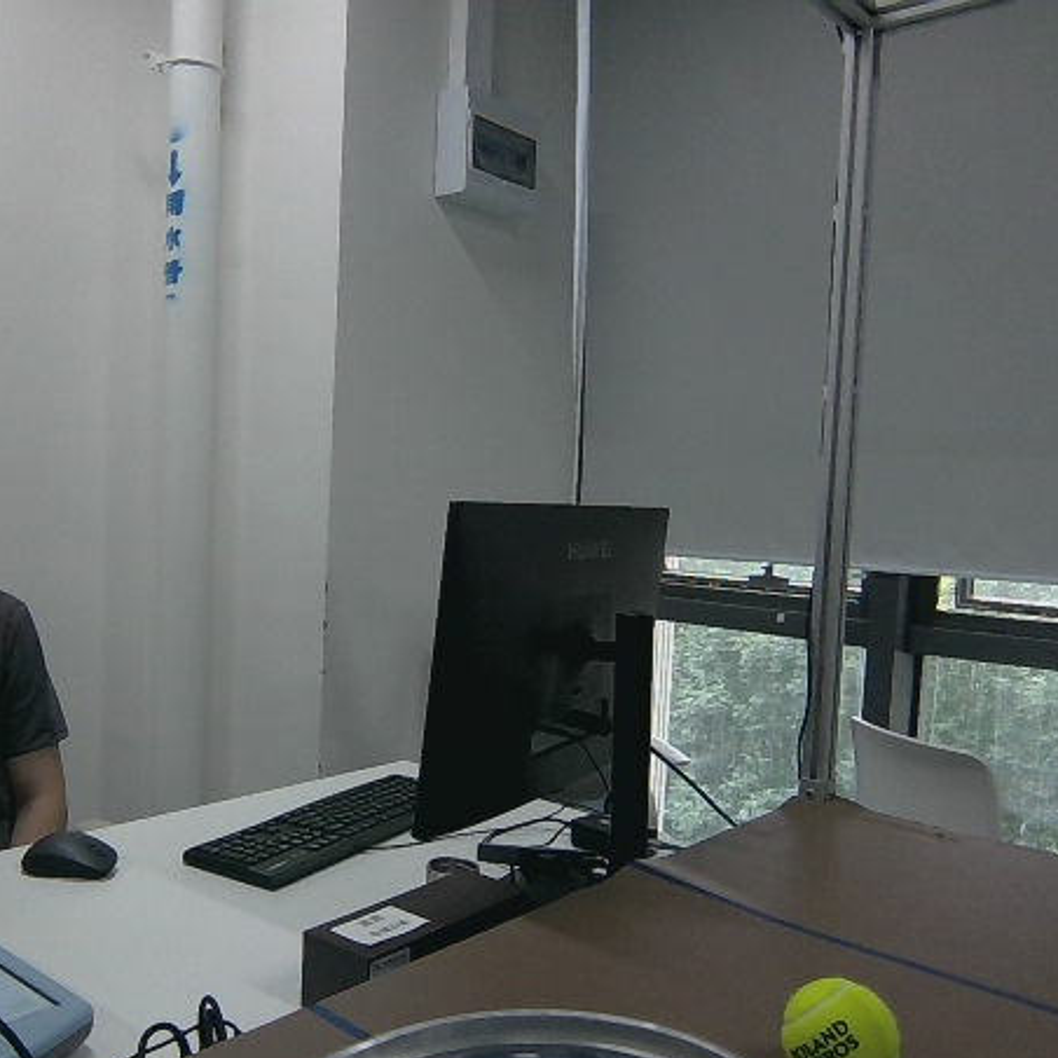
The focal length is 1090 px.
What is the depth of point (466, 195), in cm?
251.8
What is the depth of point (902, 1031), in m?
0.75
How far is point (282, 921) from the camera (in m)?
1.12
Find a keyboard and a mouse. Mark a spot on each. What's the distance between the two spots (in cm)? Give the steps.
Keyboard: at (284, 848), depth ≈ 129.3 cm
Mouse: at (66, 853), depth ≈ 122.2 cm
Offset across the image ≈ 23.6 cm
Depth offset = 129.3 − 122.2 = 7.1 cm
Straight-line distance = √(offset across the image² + depth offset²) = √(23.6² + 7.1²) = 24.6 cm
